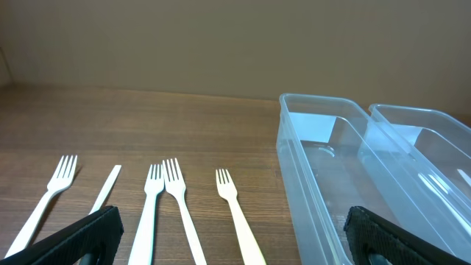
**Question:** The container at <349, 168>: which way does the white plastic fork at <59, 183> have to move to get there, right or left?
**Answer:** Right.

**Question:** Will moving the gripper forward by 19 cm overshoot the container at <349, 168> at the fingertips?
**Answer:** Nope.

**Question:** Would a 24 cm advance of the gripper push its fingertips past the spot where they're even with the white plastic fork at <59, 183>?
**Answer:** Yep.

